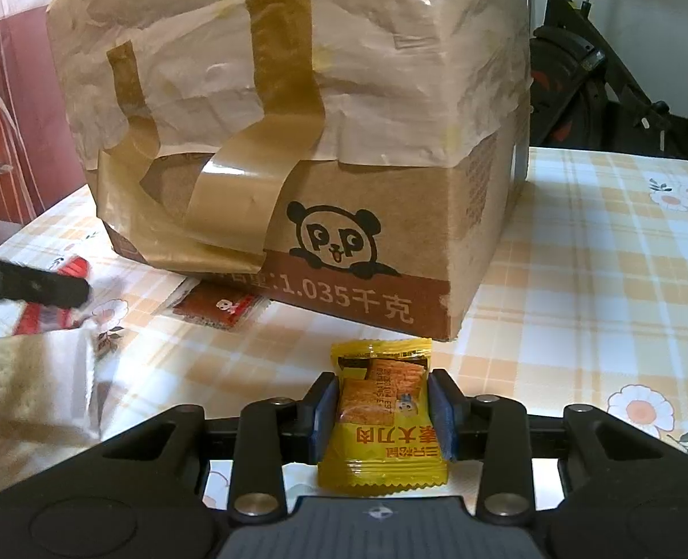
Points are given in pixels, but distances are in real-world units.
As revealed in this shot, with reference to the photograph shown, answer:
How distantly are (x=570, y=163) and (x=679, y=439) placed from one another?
0.29 meters

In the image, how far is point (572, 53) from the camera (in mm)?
931

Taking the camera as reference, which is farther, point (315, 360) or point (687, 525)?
point (315, 360)

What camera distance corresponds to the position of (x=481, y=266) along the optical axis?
0.681 feet

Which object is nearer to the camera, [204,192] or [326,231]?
[204,192]

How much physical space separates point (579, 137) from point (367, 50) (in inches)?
48.18

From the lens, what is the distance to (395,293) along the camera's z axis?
181 mm

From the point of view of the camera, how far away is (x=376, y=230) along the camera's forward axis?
6.57 inches

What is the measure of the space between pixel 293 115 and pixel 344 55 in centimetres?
3.2

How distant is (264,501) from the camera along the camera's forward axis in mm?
59

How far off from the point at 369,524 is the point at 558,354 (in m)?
0.15

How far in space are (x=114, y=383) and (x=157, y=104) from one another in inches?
5.75

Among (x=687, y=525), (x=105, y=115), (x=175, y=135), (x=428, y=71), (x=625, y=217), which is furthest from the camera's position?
(x=625, y=217)

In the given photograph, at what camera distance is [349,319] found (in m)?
0.21

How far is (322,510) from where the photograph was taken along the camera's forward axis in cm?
5.6

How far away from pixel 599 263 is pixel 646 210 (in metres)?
0.09

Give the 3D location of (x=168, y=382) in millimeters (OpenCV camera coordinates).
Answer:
(-89, 51, 197)

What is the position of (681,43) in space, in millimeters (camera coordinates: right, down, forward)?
(946, -687, 785)

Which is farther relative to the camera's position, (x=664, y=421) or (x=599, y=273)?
(x=599, y=273)

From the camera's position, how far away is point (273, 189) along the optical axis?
0.418ft

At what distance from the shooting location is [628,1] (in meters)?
0.89

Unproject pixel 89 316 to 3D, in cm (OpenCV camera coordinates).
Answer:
(-17.9, 2.5, 26.0)

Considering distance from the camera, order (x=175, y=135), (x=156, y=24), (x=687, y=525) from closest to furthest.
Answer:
(x=687, y=525) < (x=156, y=24) < (x=175, y=135)
